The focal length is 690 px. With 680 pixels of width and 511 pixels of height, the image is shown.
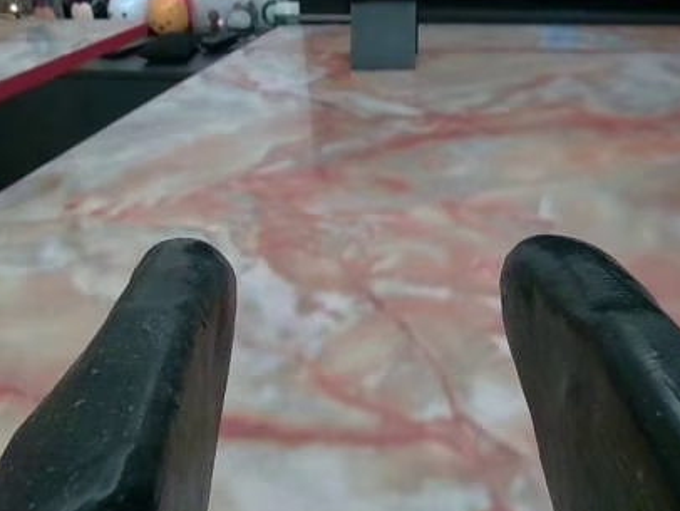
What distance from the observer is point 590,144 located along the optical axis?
47.1 cm

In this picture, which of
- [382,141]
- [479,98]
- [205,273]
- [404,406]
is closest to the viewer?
[205,273]

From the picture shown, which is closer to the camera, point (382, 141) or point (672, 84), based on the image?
point (382, 141)

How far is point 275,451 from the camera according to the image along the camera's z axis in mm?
232

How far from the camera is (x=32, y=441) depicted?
0.061 meters

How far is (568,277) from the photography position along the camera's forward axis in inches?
3.59

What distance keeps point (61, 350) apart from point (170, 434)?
24.9 centimetres

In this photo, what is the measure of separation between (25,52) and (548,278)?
901 millimetres

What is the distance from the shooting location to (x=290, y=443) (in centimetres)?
23.5

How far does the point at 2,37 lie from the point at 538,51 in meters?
0.713

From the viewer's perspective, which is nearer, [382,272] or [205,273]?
[205,273]

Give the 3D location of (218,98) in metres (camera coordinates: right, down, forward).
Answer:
(-0.113, -0.145, 0.621)

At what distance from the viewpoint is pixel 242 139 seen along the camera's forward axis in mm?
512

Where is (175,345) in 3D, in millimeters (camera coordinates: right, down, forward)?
(-17, 9, 70)

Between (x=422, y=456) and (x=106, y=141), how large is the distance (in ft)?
1.313

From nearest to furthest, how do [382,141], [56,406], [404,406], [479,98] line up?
[56,406], [404,406], [382,141], [479,98]

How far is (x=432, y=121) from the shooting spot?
1.740 feet

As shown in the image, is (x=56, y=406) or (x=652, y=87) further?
(x=652, y=87)

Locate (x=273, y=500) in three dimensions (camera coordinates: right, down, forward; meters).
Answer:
(-0.021, 0.076, 0.214)

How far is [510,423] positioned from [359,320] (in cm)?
8.2

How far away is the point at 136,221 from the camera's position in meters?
0.393

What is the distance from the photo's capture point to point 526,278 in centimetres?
10.0

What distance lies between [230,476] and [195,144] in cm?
33.5
